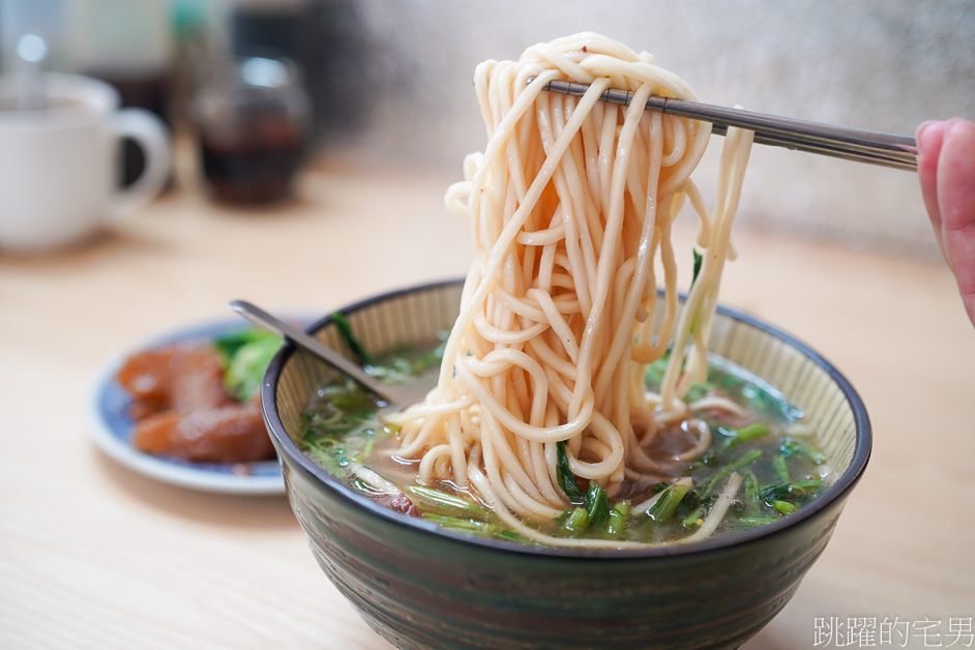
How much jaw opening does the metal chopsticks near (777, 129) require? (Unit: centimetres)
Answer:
My estimate is 0.8 cm.
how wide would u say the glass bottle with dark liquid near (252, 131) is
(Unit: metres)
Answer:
Looks like 0.067 m.
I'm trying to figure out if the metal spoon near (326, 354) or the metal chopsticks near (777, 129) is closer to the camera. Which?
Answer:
the metal chopsticks
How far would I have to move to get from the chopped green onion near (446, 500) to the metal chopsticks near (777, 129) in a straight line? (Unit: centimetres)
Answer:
About 14.4 cm apart.
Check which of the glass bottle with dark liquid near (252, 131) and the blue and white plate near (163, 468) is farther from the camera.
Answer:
The glass bottle with dark liquid is the more distant one.
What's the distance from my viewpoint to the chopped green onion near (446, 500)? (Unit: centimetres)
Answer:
It's 37.4 cm away.
